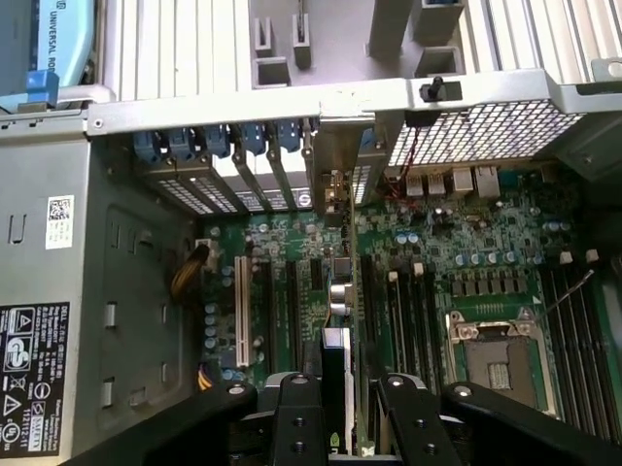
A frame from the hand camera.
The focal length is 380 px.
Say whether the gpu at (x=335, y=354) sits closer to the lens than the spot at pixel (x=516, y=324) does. Yep
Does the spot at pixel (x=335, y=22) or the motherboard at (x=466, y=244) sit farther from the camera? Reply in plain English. Between the spot at pixel (x=335, y=22) and the motherboard at (x=466, y=244), the greater distance from the camera belongs to the spot at pixel (x=335, y=22).
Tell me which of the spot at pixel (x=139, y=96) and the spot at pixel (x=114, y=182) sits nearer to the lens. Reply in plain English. Out of the spot at pixel (x=139, y=96) and the spot at pixel (x=114, y=182), closest to the camera is the spot at pixel (x=114, y=182).
